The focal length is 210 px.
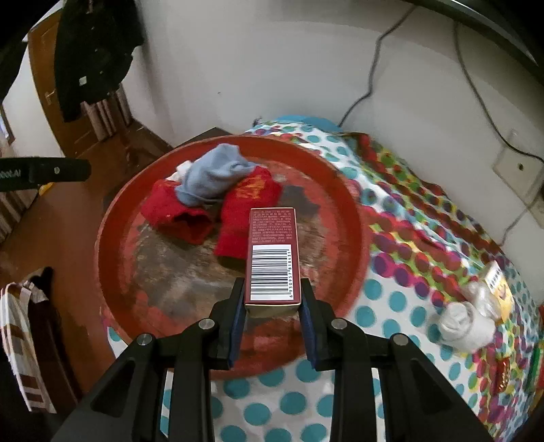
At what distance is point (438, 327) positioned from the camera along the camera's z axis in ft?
0.555

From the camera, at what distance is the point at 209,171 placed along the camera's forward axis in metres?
0.194

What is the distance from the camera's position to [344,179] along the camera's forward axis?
24.7cm

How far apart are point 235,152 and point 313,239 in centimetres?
13.3

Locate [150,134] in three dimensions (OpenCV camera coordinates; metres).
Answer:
(-1.111, -0.884, 1.526)

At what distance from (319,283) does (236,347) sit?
5.83 inches

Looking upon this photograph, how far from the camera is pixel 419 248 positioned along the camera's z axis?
232mm

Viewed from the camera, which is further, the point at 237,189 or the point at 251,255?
the point at 237,189

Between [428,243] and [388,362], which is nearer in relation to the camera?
[388,362]

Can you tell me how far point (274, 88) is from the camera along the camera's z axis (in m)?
0.422

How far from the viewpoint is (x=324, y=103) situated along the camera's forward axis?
363 millimetres

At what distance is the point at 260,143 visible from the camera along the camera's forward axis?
0.312 metres

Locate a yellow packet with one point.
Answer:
[498, 289]

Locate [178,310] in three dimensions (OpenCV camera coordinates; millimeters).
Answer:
(-96, 82, 189)

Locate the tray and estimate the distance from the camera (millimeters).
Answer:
(112, 245), 214 millimeters

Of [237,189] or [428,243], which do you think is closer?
[237,189]

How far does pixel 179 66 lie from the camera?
61.0 cm

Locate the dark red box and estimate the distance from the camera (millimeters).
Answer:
[274, 252], 114 millimeters

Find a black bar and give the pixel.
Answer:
[44,174]

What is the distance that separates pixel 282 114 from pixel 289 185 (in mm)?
281

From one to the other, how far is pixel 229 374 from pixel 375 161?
1.247ft
